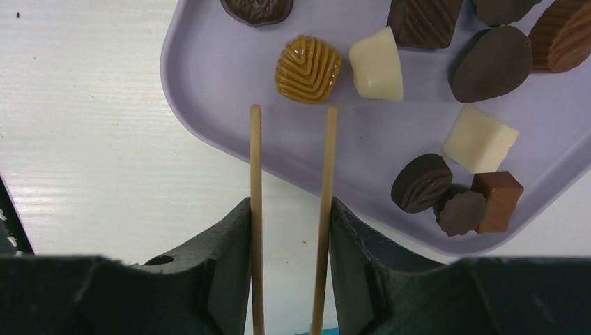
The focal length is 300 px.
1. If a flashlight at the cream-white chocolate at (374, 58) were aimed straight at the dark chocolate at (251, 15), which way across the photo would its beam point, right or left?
left
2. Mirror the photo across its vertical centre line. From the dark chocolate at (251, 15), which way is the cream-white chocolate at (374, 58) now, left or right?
left
